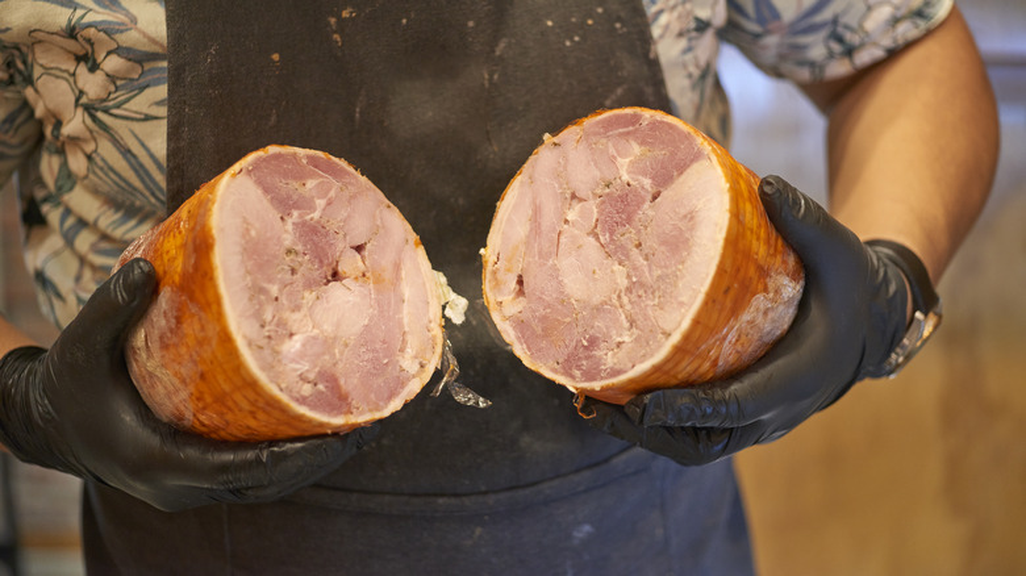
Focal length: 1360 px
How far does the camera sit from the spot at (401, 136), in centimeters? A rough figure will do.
82 centimeters
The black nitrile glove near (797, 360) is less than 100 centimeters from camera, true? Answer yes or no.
yes
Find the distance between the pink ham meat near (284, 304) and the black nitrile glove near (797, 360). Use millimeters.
296 millimeters
